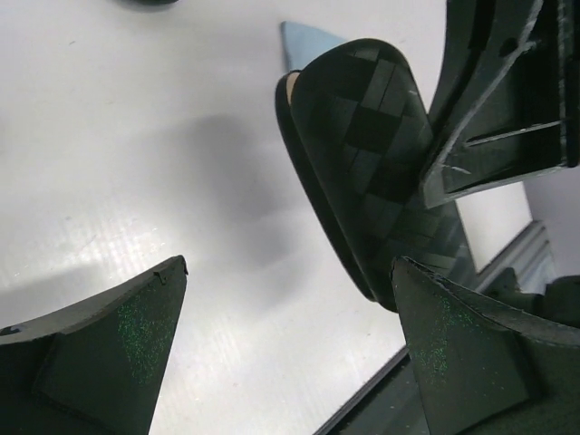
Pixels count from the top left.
Operator: Between the point at (222, 346) and the point at (376, 351), which is at greater depth?
Robot: the point at (376, 351)
Operator: Between the point at (224, 276) and the point at (455, 111), which is at greater depth?
Robot: the point at (224, 276)
Operator: Between the point at (149, 388) and the point at (391, 215), which is at greater depth?
Robot: the point at (391, 215)
Operator: distance the point at (222, 346) and the point at (376, 351)
Robot: about 178 millimetres
Operator: how far away is the point at (197, 163) from the camera in this shot
Robot: about 271 millimetres
Operator: Report the point-to-point distance between the point at (391, 215) and the point at (197, 163).
Robot: about 160 millimetres
